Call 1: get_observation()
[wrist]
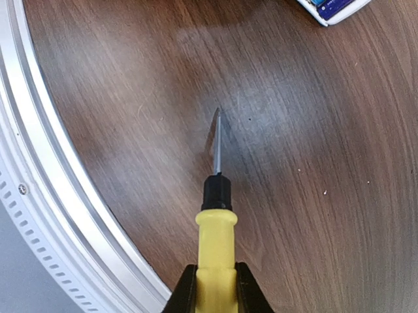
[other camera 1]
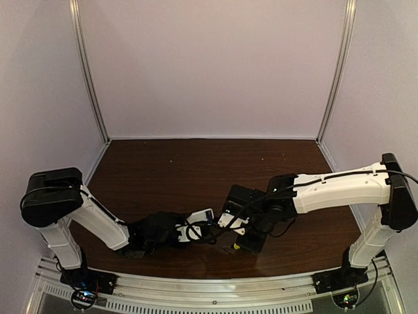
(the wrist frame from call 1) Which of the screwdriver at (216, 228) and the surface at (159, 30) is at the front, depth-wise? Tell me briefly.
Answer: the screwdriver at (216, 228)
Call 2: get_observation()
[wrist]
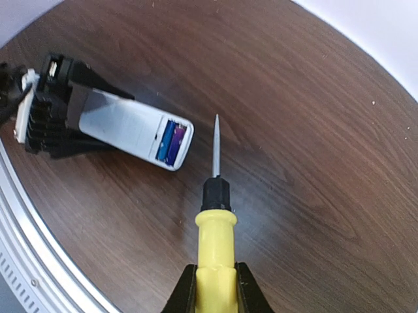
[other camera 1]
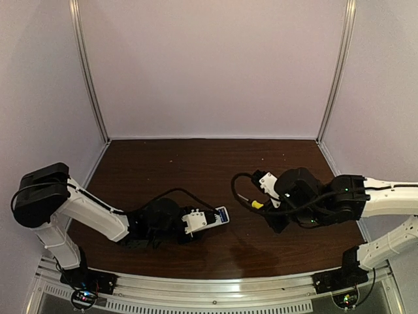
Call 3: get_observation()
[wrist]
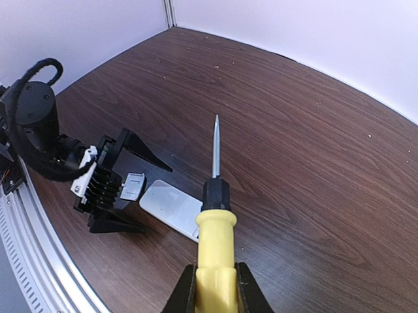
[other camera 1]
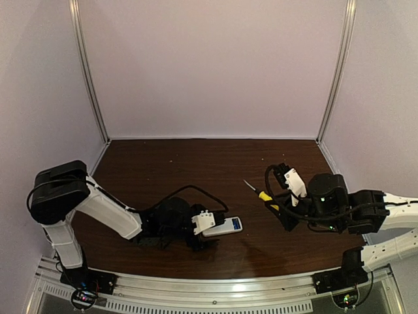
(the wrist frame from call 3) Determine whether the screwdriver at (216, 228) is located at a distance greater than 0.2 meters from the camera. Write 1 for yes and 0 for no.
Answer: 0
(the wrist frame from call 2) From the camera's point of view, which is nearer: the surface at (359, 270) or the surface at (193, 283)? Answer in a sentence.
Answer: The surface at (193, 283) is nearer the lens.
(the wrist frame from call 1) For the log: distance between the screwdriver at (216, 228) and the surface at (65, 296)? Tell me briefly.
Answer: About 0.244 meters apart.
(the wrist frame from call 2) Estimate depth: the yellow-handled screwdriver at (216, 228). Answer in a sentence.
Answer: It's roughly 0.089 meters from the lens.
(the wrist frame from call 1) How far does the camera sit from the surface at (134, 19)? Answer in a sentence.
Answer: That's 0.123 meters.
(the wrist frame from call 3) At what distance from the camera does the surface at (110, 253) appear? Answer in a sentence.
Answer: The camera is 0.284 meters from the surface at (110, 253).
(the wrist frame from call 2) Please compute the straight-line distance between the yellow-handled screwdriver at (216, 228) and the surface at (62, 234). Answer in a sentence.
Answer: It's about 0.257 meters.
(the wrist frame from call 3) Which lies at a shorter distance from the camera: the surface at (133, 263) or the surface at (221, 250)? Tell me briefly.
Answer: The surface at (221, 250), by the look of it.
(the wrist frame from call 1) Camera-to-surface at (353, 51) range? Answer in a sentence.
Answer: I'd estimate 0.125 meters.
